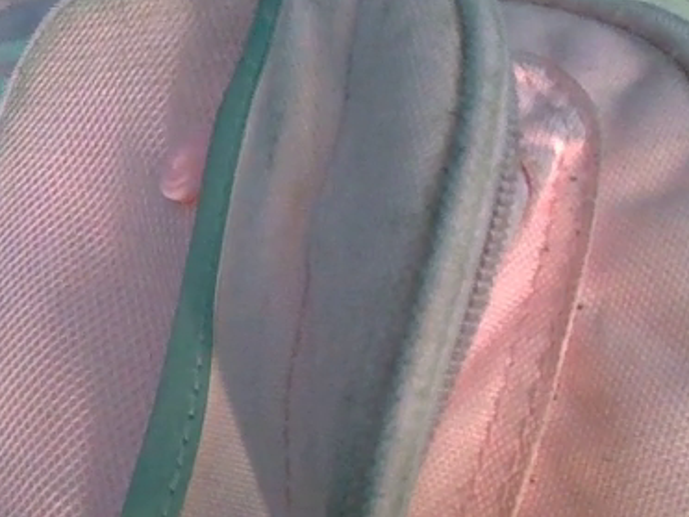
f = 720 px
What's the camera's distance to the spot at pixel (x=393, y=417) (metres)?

0.079

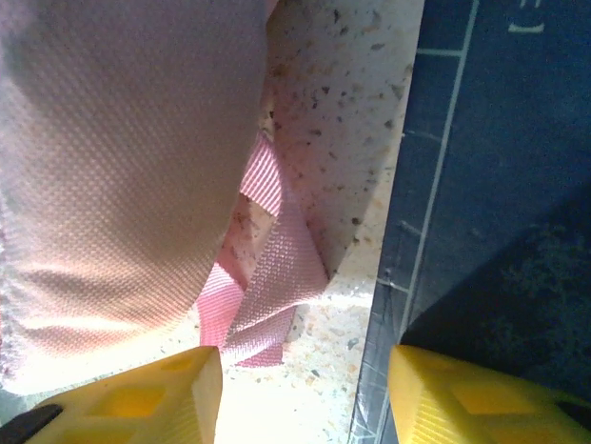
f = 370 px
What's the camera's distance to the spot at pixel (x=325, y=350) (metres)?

0.116

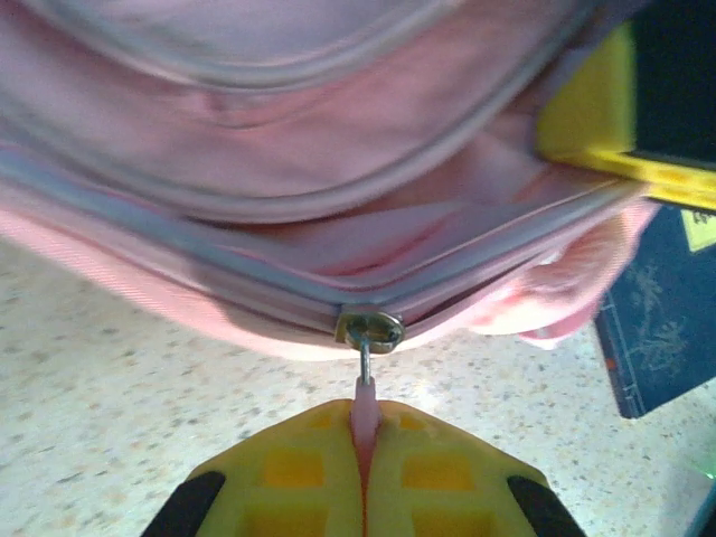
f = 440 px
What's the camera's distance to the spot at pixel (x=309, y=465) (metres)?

0.069

